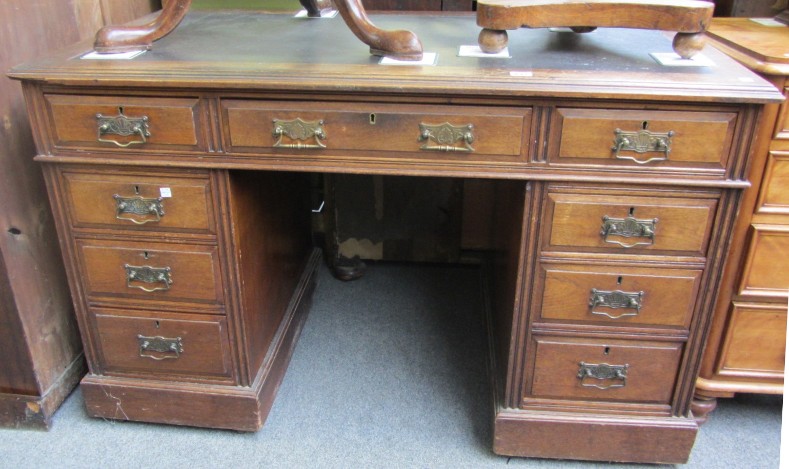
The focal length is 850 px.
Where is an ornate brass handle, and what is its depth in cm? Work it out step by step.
Position in the image: (642, 144)
Opposite edges: (614, 143), (670, 144)
Span in the image = √((670 - 614)² + (144 - 143)²) = 56 px
True span ≈ 9.5 cm
Depth = focal length × true span / span in the image = 850 × 9.5 / 56 = 144.2 cm
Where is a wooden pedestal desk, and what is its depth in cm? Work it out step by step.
Position in the image: (326, 106)
Opposite edges: (49, 189), (729, 233)
Span in the image = √((729 - 49)² + (233 - 189)²) = 681 px
True span ≈ 124.0 cm
Depth = focal length × true span / span in the image = 850 × 124.0 / 681 = 154.8 cm
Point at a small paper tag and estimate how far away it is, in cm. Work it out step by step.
Position in the image: (681, 61)
Opposite edges: (649, 54), (717, 65)
Span in the image = √((717 - 649)² + (65 - 54)²) = 69 px
True span ≈ 12.3 cm
Depth = focal length × true span / span in the image = 850 × 12.3 / 69 = 151.5 cm
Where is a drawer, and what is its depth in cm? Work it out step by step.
Position in the image: (378, 130)
Opposite edges: (224, 123), (527, 135)
Span in the image = √((527 - 224)² + (135 - 123)²) = 303 px
True span ≈ 52.3 cm
Depth = focal length × true span / span in the image = 850 × 52.3 / 303 = 146.7 cm
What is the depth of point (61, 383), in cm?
182.6
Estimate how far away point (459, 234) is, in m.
2.33
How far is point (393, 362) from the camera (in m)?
1.99
